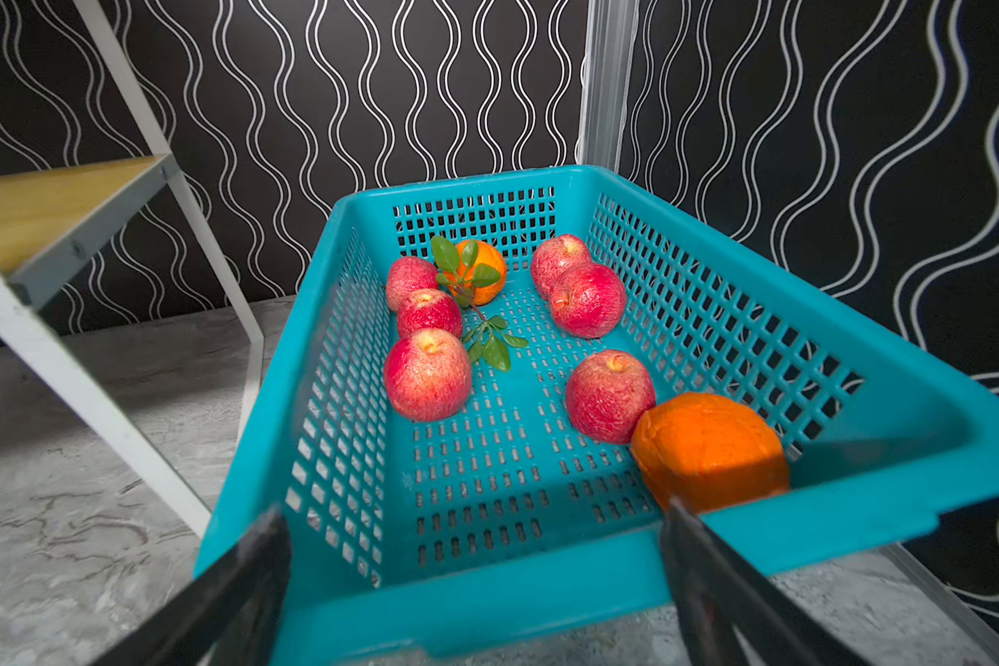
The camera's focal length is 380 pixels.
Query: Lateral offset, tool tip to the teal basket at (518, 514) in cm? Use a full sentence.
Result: To line the gripper up with the teal basket, it needs to move 2.3cm to the right.
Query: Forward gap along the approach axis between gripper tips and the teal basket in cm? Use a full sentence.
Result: In the gripper's forward direction, the gap from the tips to the teal basket measures 7.5cm.
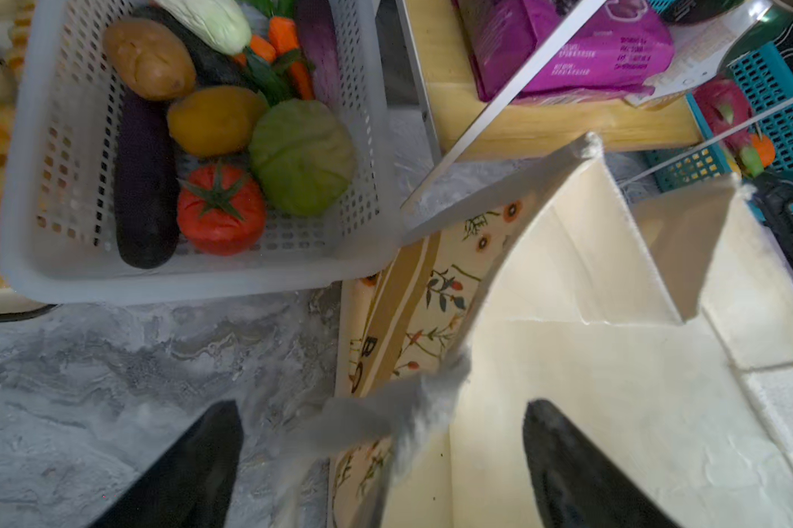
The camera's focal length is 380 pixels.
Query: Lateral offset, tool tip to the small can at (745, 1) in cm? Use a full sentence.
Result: To line the gripper up with the small can, it needs to move 24.9cm to the right.
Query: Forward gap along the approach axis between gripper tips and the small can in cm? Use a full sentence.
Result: In the gripper's forward direction, the gap from the tips to the small can measures 22.4cm.
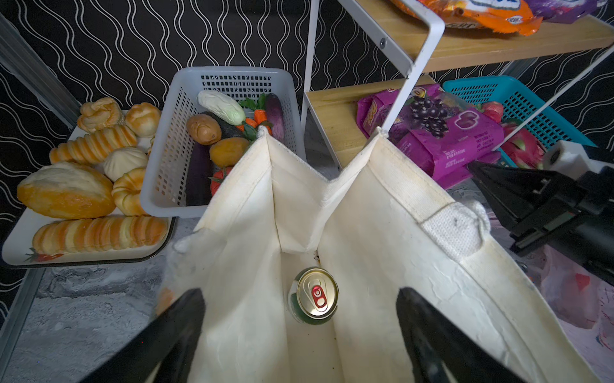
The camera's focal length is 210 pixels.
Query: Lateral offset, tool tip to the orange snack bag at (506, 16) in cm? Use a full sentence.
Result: To line the gripper up with the orange snack bag, it needs to move 17.2cm to the right.
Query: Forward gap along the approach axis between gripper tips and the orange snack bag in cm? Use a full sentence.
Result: In the gripper's forward direction, the gap from the tips to the orange snack bag measures 15.1cm.
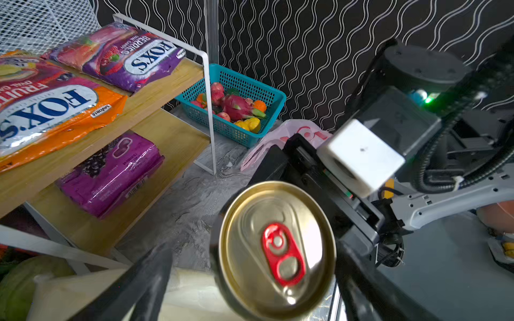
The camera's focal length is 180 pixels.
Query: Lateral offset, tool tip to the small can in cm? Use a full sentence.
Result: To line the gripper up with the small can, it needs to move 1.0cm to the right.
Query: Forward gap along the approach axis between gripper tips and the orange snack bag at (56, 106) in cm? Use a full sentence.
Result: In the gripper's forward direction, the gap from the tips to the orange snack bag measures 12.0cm.
